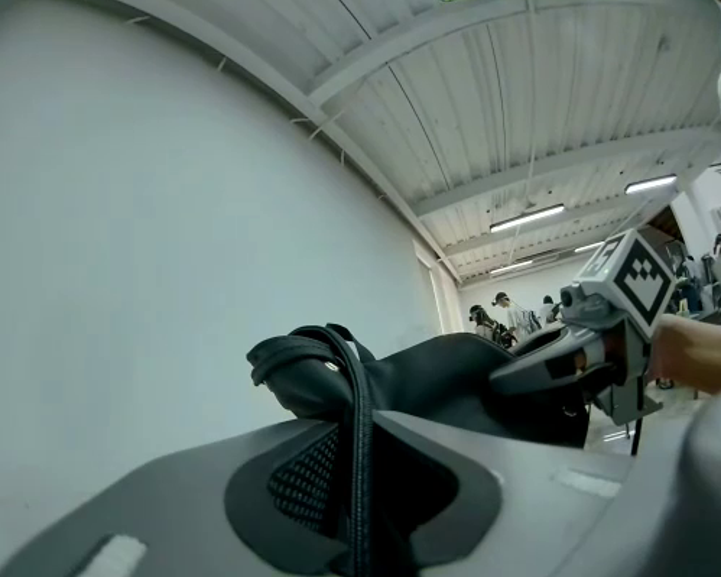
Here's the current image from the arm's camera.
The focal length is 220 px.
- the spot at <481, 198> vs the spot at <474, 261>, which is further away
A. the spot at <481, 198>
B. the spot at <474, 261>
- B. the spot at <474, 261>
- How far is the spot at <429, 275> from me, looking through this camera?
A. 1.95 m
B. 8.75 m
C. 4.14 m
- C. 4.14 m
- The spot at <309, 282> is how far from the camera?
A. 1.05 m
B. 1.90 m
- A. 1.05 m
- Distance of the spot at <249, 206> from the lens?
A. 1.65 m
B. 3.19 m
C. 0.85 m
D. 6.19 m
- C. 0.85 m
